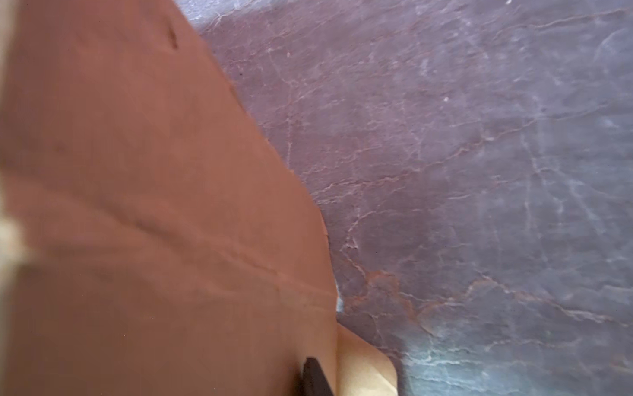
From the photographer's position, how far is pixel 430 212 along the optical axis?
0.541 ft

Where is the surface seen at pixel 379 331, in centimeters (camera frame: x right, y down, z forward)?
(3.1, 6.5, 15.4)

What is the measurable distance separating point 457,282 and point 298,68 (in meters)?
0.161

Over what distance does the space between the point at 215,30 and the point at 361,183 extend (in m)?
0.180

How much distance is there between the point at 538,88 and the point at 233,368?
0.191 meters

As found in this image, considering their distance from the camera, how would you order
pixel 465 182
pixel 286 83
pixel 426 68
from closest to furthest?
1. pixel 465 182
2. pixel 426 68
3. pixel 286 83

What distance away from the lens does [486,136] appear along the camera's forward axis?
0.556 ft

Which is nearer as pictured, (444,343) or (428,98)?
(444,343)

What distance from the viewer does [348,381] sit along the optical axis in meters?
0.148

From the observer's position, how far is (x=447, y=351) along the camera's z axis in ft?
0.478

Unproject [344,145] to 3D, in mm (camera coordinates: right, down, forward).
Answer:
(15, -30, 187)

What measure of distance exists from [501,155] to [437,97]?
46mm

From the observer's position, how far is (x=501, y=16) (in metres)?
0.186

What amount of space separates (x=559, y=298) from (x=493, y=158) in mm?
66

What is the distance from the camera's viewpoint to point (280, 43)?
0.222m

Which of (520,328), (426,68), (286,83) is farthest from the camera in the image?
(286,83)

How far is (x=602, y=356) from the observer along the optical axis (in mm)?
135

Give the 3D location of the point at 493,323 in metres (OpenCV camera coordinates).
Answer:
(0.080, 0.055, 0.145)

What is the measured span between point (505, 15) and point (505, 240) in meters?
0.120

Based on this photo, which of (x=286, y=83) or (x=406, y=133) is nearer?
(x=406, y=133)

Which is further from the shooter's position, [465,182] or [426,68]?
[426,68]

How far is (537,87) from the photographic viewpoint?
171mm

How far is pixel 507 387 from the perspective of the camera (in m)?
0.138
